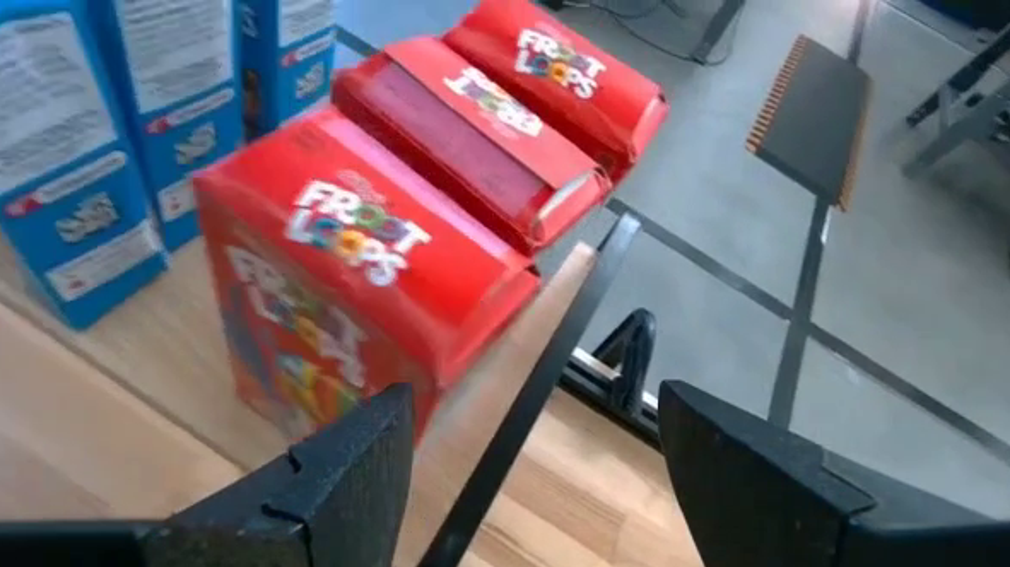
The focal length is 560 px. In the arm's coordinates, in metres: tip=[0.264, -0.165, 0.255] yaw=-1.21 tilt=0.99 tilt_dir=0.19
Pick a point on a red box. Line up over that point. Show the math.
Red box: pixel (585, 91)
Spot straight below the gripper: (452, 517)
Offset right in the image: about 0.019 m
Offset up in the image: about 0.106 m
Image right, in the arm's axes = (cos(yaw), sin(yaw)) = (cos(-1.21), sin(-1.21)) = (0.353, -0.936)
Image up, in the arm's axes = (-sin(yaw), cos(yaw)) = (0.936, 0.353)
Move = offset right * image right + offset up * image up = 0.019 * (0.353, -0.936) + 0.106 * (0.936, 0.353) = (0.106, 0.020) m
Goal = tip + move = (0.264, -0.165) + (0.106, 0.020) = (0.370, -0.145) m
Length of the move = sqrt(0.106^2 + 0.020^2) = 0.108 m
Lined up to begin with (within 0.02 m)? 0.108 >= 0.02, so no
